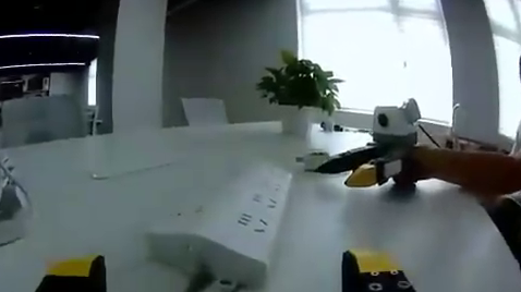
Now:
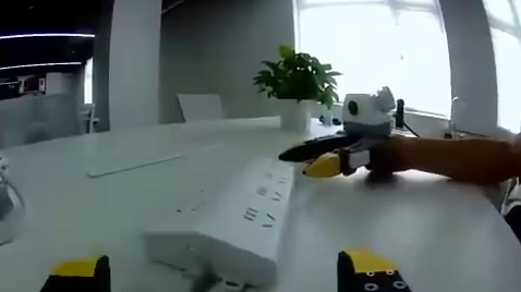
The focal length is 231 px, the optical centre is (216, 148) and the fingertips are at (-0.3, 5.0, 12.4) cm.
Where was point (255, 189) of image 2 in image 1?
[251, 195]
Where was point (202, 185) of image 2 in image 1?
[202, 190]
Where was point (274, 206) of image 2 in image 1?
[267, 212]
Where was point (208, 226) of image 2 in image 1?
[205, 229]
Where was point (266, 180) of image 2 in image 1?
[263, 186]
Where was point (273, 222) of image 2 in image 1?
[265, 227]
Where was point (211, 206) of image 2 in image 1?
[209, 210]
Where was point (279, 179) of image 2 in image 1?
[275, 186]
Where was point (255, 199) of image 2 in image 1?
[250, 205]
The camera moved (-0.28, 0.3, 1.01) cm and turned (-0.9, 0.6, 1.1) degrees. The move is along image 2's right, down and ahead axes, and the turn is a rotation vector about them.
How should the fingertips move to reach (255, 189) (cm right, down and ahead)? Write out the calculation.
Same point in image 1: (251, 195)
Lens distortion: small
Corrected for the turn = (251, 195) rotated by (0.9, -0.6, -1.1) degrees = (249, 191)
Shift in x = 249 - 255 = -6 px, too small to triangulate
Depth by eye: about 19.7 cm
Right of the camera = (x - centre x) * depth / focal length = (255 - 216) * 19.7 / 231 = 3.3 cm
Down from the camera = (y - centre y) * depth / focal length = (189 - 148) * 19.7 / 231 = 3.5 cm
Offset = (right, down, depth) - fingertips = (3.3, 3.5, 19.7) - (-0.3, 5.0, 12.4) = (3.6, -1.5, 7.3) cm
Would closing now pinch that exact spot? no
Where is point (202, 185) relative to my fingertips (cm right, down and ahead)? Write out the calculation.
Same point in image 1: (202, 190)
Lens distortion: small
Corrected for the turn = (202, 190) rotated by (0.9, -0.6, -1.1) degrees = (200, 187)
Shift in x = 200 - 202 = -2 px, too small to triangulate
Depth by eye: about 28.1 cm
Right of the camera = (x - centre x) * depth / focal length = (202 - 216) * 28.1 / 231 = -1.7 cm
Down from the camera = (y - centre y) * depth / focal length = (185 - 148) * 28.1 / 231 = 4.5 cm
Offset = (right, down, depth) - fingertips = (-1.7, 4.5, 28.1) - (-0.3, 5.0, 12.4) = (-1.4, -0.5, 15.7) cm
Would closing now pinch that exact spot? no
